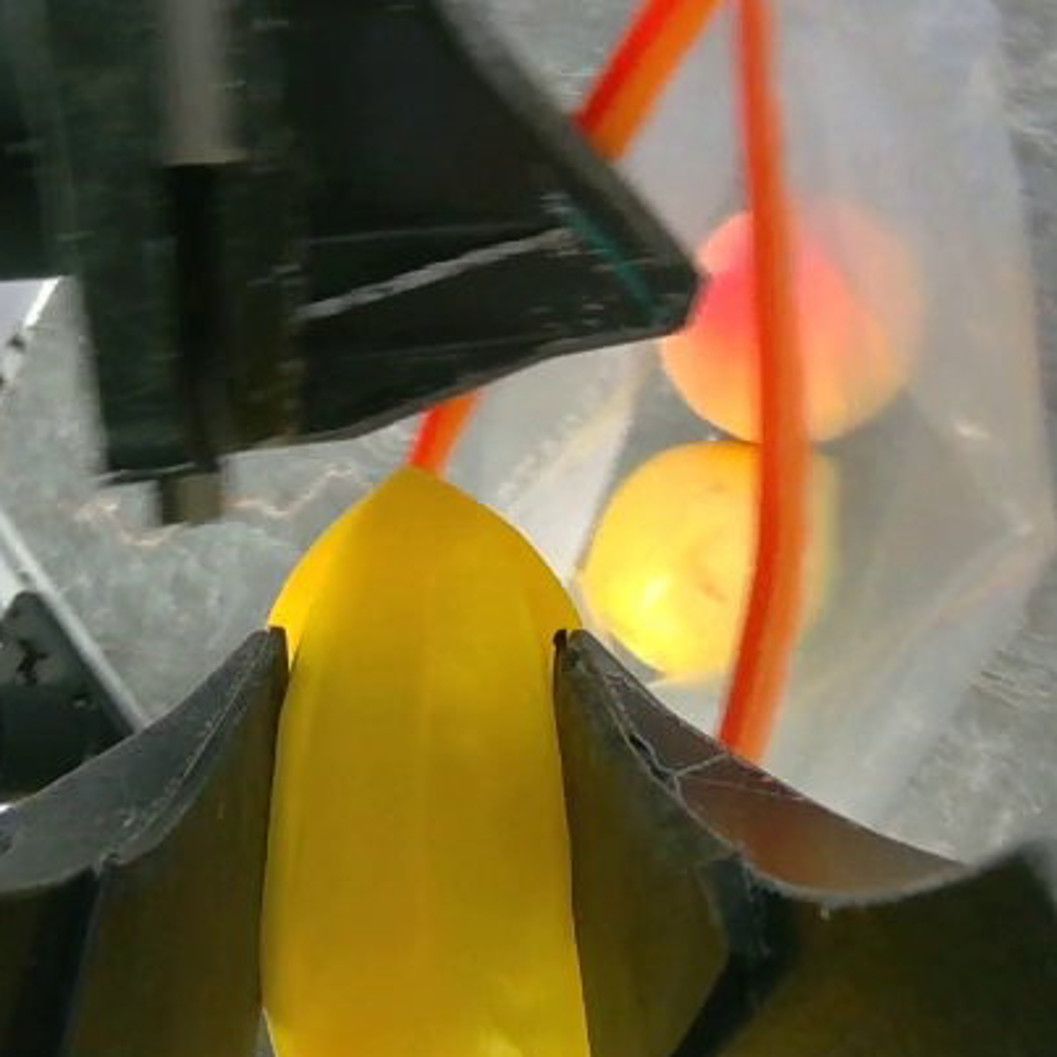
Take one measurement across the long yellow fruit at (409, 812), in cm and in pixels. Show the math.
True size ≈ 3.5 cm
Opposite edges: (273, 815), (561, 809)
Size in the image = √((561 - 273)² + (815 - 809)²) = 288 px
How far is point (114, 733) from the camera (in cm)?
54.7
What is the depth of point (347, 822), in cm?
12.0
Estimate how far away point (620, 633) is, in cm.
36.3
